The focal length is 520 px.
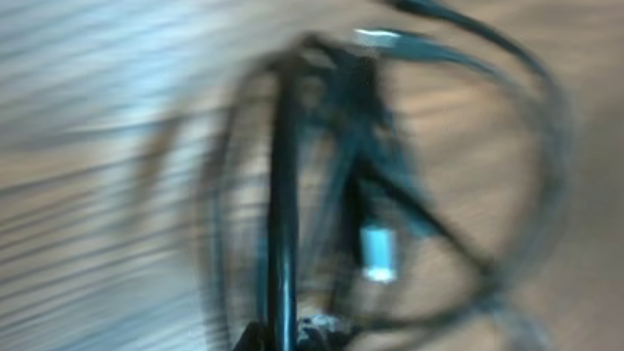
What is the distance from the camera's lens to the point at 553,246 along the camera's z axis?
0.946 feet

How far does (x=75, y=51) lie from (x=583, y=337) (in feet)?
1.006

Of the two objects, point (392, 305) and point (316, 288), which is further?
point (392, 305)

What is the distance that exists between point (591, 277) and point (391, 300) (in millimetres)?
138

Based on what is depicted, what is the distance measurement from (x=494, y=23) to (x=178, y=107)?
16.2 cm

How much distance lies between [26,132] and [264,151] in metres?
0.087

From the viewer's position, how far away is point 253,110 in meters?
0.207

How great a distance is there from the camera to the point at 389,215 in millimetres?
237

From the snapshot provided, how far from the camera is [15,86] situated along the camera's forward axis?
17.0 cm

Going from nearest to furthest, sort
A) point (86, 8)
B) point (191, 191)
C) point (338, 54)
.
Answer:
point (86, 8) → point (191, 191) → point (338, 54)

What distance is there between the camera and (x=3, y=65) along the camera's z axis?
0.168m

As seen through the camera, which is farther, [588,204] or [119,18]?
[588,204]

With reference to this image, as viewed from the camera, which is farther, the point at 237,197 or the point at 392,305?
the point at 392,305

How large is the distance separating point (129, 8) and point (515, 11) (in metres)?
0.187

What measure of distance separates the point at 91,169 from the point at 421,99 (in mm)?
147

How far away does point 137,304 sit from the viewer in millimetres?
194

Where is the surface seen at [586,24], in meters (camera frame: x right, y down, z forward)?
(0.149, -0.082, 0.284)

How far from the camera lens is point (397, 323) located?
248mm

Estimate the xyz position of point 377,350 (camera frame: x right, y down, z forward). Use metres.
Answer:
(0.030, 0.082, 0.244)

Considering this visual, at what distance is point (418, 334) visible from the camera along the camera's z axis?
0.833 ft

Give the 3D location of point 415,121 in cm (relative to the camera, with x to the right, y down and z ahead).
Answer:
(4.8, -2.5, 24.1)

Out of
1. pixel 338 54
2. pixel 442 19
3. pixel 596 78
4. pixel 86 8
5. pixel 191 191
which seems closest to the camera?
pixel 86 8

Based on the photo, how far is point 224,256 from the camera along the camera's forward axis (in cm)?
20.8
